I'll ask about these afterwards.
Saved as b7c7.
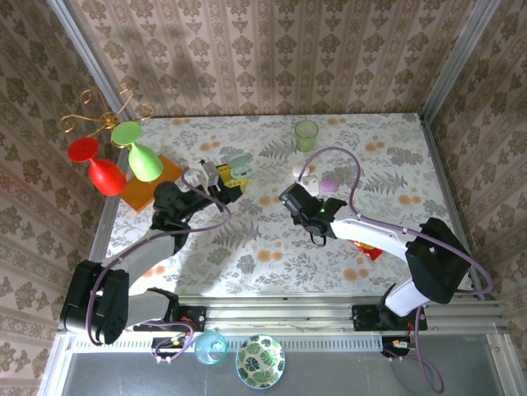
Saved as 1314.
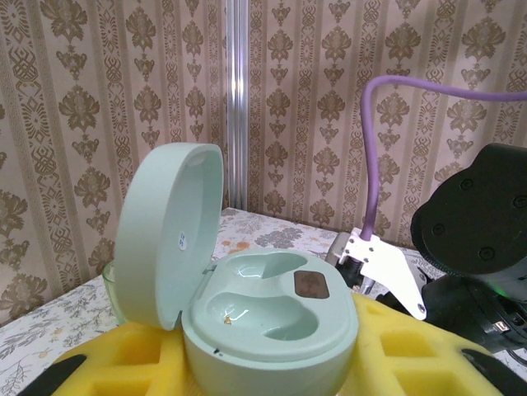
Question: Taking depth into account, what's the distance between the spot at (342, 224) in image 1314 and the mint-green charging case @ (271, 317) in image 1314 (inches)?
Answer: 31.1in.

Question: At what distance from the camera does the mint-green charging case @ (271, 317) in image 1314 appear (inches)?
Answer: 2.8in.

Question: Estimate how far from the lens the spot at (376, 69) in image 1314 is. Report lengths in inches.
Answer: 27.4in.

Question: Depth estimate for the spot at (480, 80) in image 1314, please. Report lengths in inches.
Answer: 24.1in.

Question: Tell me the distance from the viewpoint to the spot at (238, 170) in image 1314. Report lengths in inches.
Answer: 36.2in.

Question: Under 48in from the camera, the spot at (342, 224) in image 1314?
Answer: Yes.

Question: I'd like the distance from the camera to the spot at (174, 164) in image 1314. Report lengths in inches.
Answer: 2.4in.

